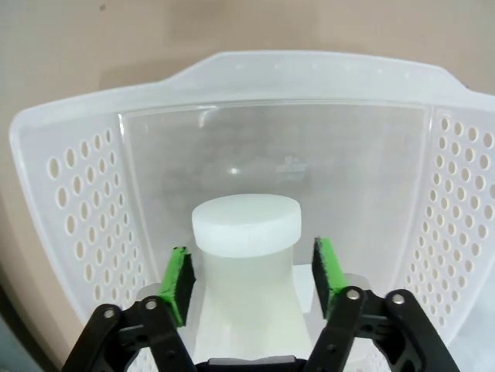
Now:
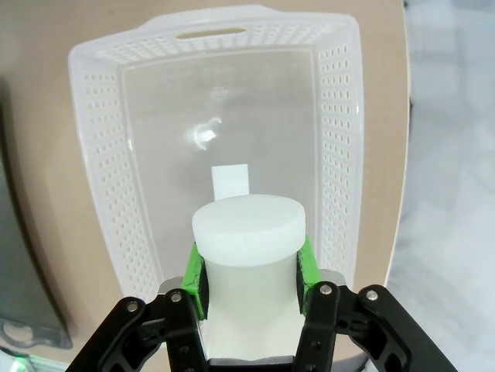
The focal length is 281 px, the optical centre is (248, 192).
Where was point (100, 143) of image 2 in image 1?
[98, 274]
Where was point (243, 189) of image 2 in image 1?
[305, 291]
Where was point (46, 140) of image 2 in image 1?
[16, 212]
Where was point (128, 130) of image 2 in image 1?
[139, 216]
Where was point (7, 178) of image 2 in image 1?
out of view
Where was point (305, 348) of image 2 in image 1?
on the gripper
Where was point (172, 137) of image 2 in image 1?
hidden
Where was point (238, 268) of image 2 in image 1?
moved
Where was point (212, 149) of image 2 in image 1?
hidden
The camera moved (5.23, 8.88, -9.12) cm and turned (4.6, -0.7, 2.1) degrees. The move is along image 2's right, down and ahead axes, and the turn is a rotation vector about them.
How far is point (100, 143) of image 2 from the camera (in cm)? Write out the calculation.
Same point in image 1: (98, 274)
Lens distortion: too large to triangulate
Estimated depth ≈ 20.2 cm
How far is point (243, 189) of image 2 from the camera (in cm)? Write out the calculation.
Same point in image 1: (305, 291)
Lens distortion: too large to triangulate
Estimated depth ≈ 27.9 cm
